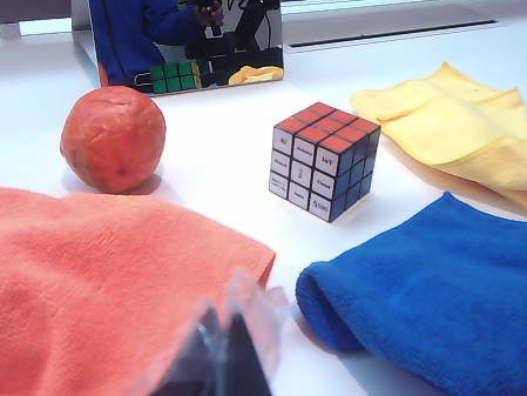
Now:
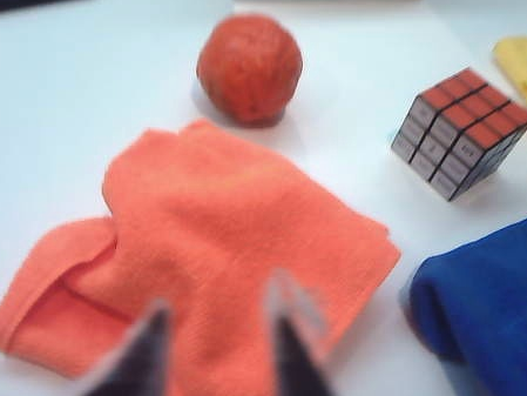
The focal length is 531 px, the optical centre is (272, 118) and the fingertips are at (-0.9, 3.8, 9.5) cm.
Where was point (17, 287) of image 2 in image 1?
out of view
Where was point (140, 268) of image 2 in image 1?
out of view
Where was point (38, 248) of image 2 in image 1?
out of view
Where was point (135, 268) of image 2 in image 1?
out of view
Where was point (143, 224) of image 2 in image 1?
out of view
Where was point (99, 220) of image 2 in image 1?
out of view
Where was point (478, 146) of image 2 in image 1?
[333, 152]
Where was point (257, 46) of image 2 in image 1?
[115, 106]
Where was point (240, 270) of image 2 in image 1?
[106, 297]
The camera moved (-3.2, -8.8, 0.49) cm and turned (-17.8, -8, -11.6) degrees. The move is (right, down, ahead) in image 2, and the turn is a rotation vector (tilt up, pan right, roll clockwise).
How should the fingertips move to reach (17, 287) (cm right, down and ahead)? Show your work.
In image 1: out of view, so can't triangulate
Depth ≈ 25.6 cm
Right of the camera ≈ -12.2 cm
Down from the camera ≈ 8.0 cm
Offset = (right, down, depth) − fingertips = (-12.2, 8.0, 25.6) − (-0.9, 3.8, 9.5) = (-11.3, 4.2, 16.1) cm
If I closed now, would that point be between the fingertips? no
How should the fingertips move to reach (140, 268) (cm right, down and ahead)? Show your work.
In image 1: out of view, so can't triangulate
Depth ≈ 24.8 cm
Right of the camera = (x − centre x) × depth / focal length = (140 − 272) × 24.8 / 531 = -6.2 cm
Down from the camera = (y − centre y) × depth / focal length = (268 − 118) × 24.8 / 531 = 7.0 cm
Offset = (right, down, depth) − fingertips = (-6.2, 7.0, 24.8) − (-0.9, 3.8, 9.5) = (-5.3, 3.2, 15.3) cm
If I closed now, would that point be between the fingertips? no
